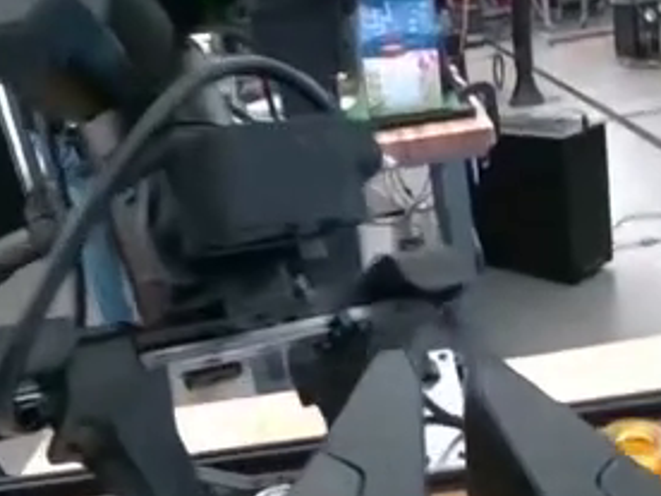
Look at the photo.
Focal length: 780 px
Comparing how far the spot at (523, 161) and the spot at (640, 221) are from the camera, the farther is the spot at (640, 221).
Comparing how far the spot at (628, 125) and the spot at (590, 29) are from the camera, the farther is the spot at (590, 29).
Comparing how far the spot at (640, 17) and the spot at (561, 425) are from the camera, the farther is the spot at (640, 17).
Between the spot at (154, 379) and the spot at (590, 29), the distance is five hundred sixty-four centimetres.
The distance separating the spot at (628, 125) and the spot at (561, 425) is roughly four hundred ninety-four centimetres.
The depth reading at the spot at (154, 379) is twenty-three centimetres.
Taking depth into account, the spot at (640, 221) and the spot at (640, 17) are two hundred forty-two centimetres apart.
